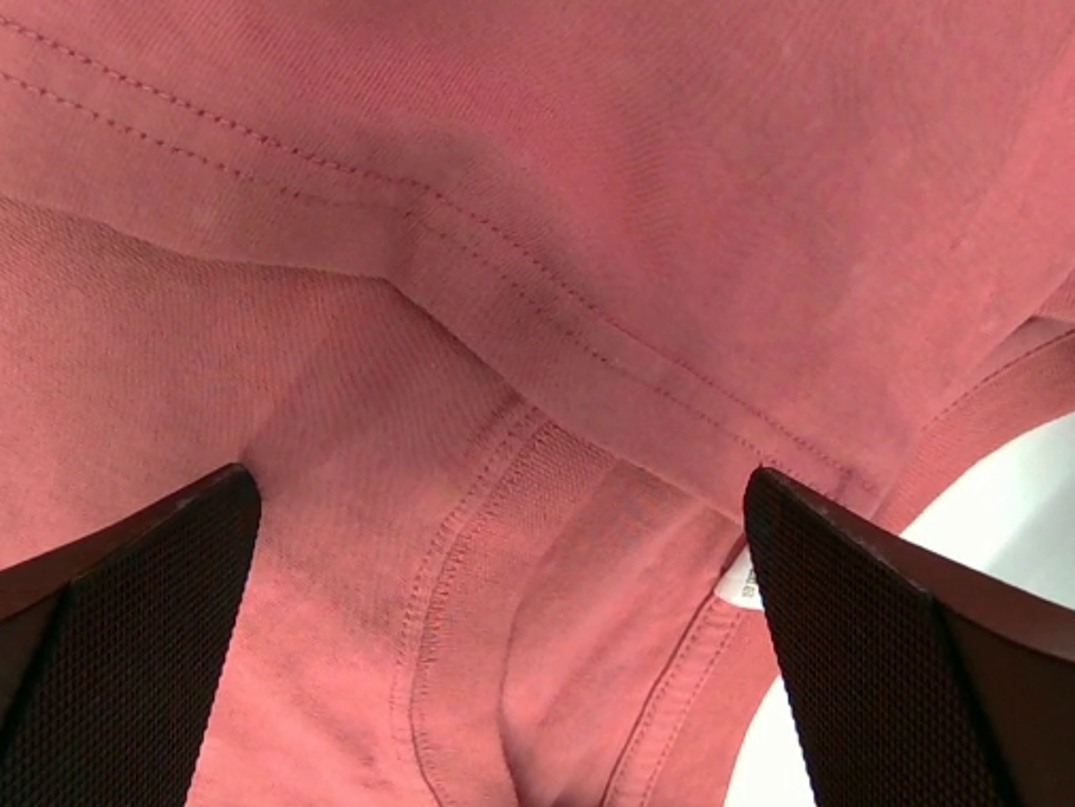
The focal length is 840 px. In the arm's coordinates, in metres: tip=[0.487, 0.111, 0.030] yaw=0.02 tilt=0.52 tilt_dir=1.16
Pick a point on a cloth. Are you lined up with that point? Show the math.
Cloth: pixel (504, 211)
Where the gripper would land: (484, 455)
Error right in the image ≈ 0.002 m
Error up in the image ≈ 0.048 m
Image right, in the arm's axes = (cos(yaw), sin(yaw)) = (cos(0.02), sin(0.02)) = (1.000, 0.020)
Image up, in the arm's axes = (-sin(yaw), cos(yaw)) = (-0.020, 1.000)
Move = error right · image right + error up · image up = 0.002 · (1.000, 0.020) + 0.048 · (-0.020, 1.000) = (0.001, 0.048) m
New position = tip + move = (0.487, 0.111) + (0.001, 0.048) = (0.488, 0.159) m
Length of the move = √(0.001² + 0.048²) = 0.048 m
Lined up (within 0.02 m)? 0.048 ≥ 0.02, so no
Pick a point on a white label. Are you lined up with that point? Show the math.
White label: pixel (736, 585)
Where the gripper would land: (484, 455)
Error right in the image ≈ 0.057 m
Error up in the image ≈ -0.039 m
Image right, in the arm's axes = (cos(yaw), sin(yaw)) = (cos(0.02), sin(0.02)) = (1.000, 0.020)
Image up, in the arm's axes = (-sin(yaw), cos(yaw)) = (-0.020, 1.000)
Move = error right · image right + error up · image up = 0.057 · (1.000, 0.020) + (-0.039) · (-0.020, 1.000) = (0.058, -0.038) m
New position = tip + move = (0.487, 0.111) + (0.058, -0.038) = (0.545, 0.073) m
Length of the move = √(0.058² + (-0.038)²) = 0.069 m
Lined up (within 0.02 m)? 0.069 ≥ 0.02, so no
